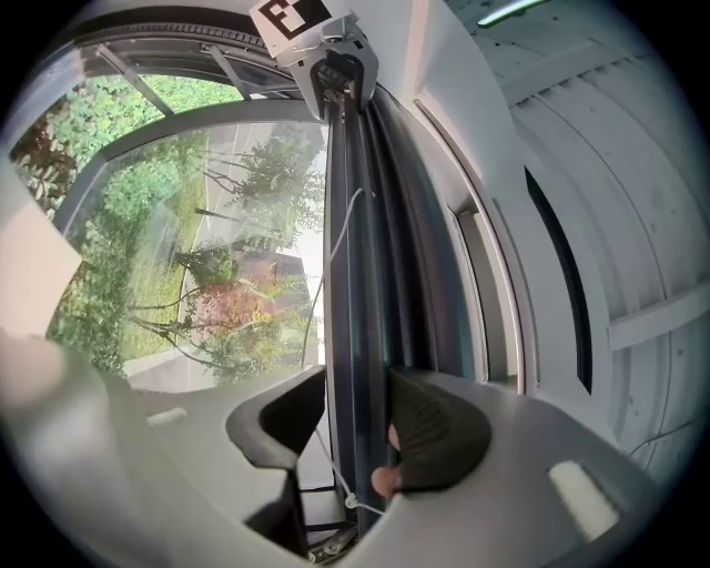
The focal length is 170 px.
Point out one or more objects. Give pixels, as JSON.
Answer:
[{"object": "thin white cord", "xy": [337, 247]}]

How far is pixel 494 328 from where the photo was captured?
586 mm

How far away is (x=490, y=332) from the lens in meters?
0.593

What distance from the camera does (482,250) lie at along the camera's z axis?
26.28 inches

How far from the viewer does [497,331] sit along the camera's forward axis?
57.4 cm

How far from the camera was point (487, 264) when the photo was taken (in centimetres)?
64.4

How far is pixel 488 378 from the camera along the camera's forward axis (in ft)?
1.802

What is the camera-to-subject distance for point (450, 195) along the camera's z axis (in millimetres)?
632

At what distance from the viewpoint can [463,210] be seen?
0.715 meters
